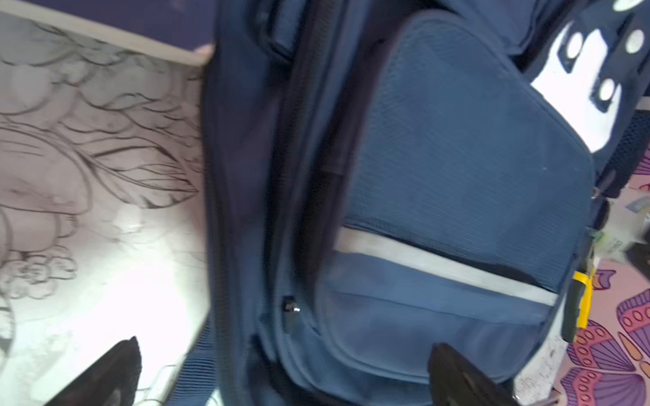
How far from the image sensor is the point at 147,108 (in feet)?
0.370

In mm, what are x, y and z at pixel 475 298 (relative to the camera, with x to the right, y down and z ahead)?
(85, 51, 189)

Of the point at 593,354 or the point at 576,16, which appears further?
the point at 593,354

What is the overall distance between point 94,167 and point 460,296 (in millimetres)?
191

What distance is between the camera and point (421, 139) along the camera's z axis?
0.454 ft

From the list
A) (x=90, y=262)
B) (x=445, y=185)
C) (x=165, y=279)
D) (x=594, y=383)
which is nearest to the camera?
(x=90, y=262)

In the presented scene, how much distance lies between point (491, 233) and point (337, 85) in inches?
5.17

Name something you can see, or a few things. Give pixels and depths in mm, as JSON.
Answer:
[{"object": "dangling strap", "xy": [182, 394], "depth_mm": 154}]

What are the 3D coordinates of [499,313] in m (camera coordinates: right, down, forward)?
(0.109, 0.065, 0.210)

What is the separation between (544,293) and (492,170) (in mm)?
125

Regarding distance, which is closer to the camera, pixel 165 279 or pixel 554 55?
pixel 165 279

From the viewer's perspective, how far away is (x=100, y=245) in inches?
4.48

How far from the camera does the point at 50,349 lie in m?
0.112

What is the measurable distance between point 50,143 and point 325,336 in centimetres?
13.0

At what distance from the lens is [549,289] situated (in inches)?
9.79

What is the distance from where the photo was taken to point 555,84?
0.657 ft

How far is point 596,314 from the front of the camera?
0.620 metres

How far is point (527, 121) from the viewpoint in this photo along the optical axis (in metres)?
0.179
